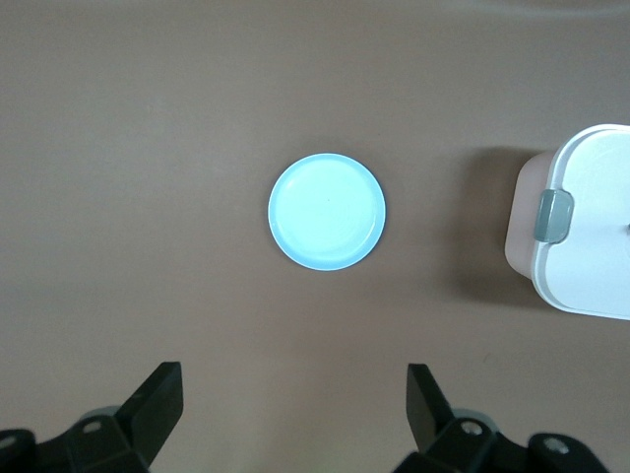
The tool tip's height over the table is 47.1 centimetres.
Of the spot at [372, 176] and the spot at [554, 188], the spot at [554, 188] is higher.
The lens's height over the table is 62.5 centimetres.
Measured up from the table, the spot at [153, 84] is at 0.0 centimetres.
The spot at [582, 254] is 15.6 centimetres above the table.
